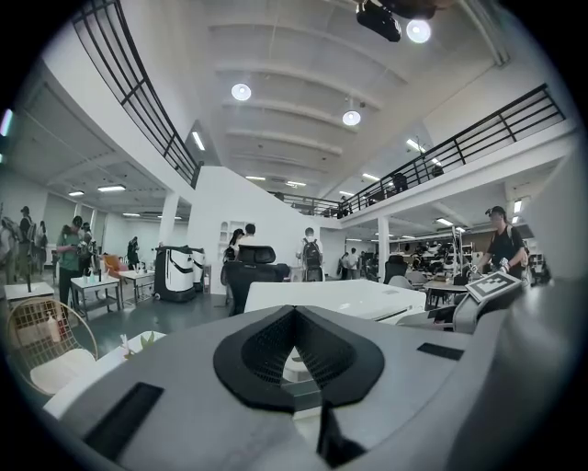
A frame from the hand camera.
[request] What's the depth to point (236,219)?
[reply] 3.80 m
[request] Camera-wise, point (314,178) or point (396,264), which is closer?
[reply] Point (396,264)
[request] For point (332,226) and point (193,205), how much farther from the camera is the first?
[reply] 2.71 m
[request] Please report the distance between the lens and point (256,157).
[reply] 6.80 m
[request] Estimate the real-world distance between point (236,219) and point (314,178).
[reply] 6.59 m
